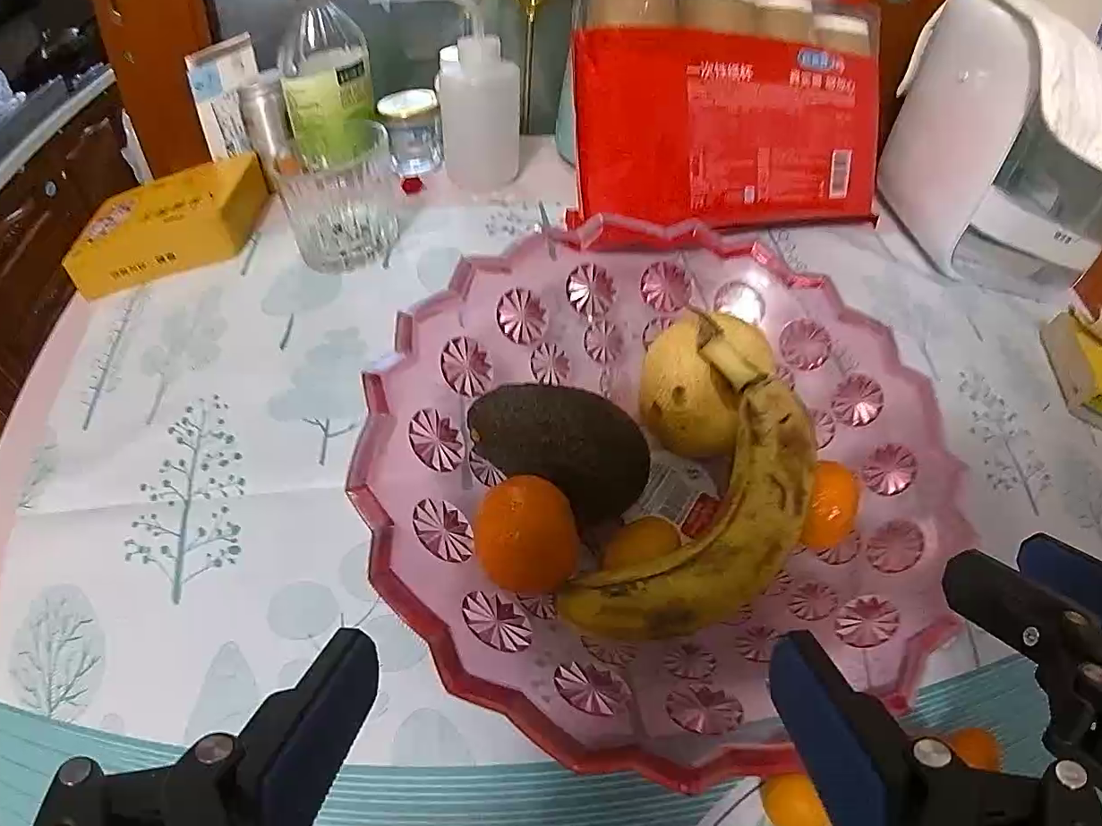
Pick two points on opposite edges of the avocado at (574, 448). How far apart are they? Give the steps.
Actual size ≈ 7.8 cm
Opposite edges: (489, 392), (640, 493)
Size in the image = √((640 − 489)² + (493 − 392)²) = 182 px
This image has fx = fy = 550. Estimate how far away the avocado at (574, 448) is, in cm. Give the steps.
Distance = focal length × actual size / size in the image = 550 × 7.8 / 182 = 23.6 cm
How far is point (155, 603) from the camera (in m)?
0.23
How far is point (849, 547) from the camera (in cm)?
23.7
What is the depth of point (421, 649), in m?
0.23
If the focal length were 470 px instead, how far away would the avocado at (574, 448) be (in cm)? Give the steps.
Distance = focal length × actual size / size in the image = 470 × 7.8 / 182 = 20.1 cm
